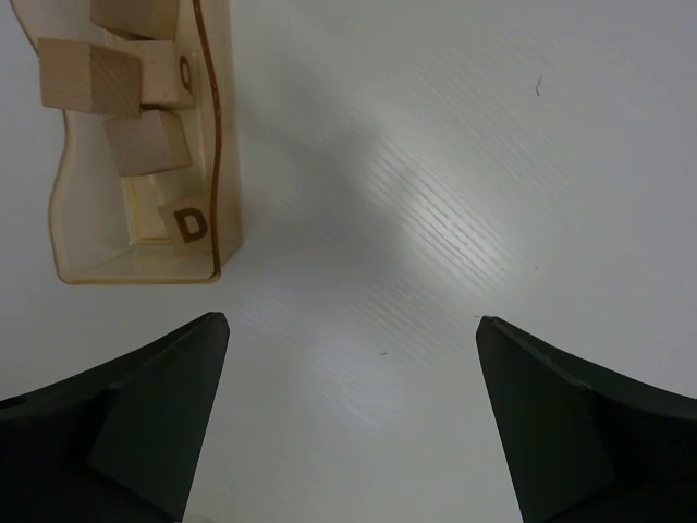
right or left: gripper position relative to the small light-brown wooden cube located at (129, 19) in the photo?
right
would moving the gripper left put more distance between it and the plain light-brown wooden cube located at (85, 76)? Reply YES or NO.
NO.
